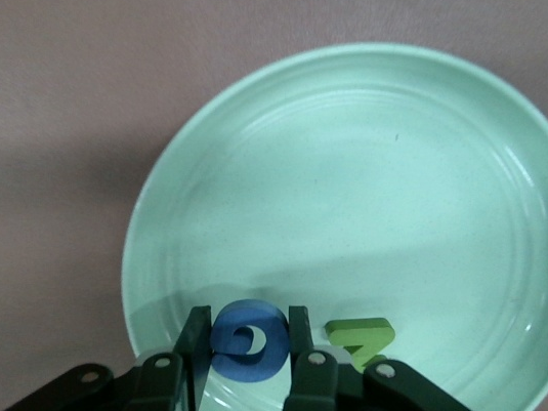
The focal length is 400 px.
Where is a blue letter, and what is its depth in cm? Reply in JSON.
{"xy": [248, 340], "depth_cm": 15.4}
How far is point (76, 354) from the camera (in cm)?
19.2
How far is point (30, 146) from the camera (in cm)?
17.4
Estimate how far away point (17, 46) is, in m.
0.17
